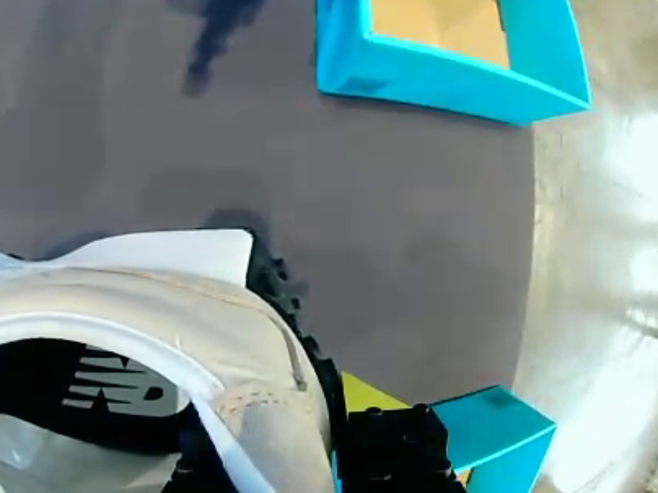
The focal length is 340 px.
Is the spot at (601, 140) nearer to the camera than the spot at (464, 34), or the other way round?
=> the spot at (464, 34)
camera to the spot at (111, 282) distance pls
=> 8.1 centimeters
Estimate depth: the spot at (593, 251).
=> 165.7 centimeters
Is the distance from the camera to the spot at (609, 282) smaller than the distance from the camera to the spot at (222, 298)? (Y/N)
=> N
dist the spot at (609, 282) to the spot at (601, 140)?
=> 94.8 centimeters
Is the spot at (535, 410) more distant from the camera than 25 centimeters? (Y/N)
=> Y
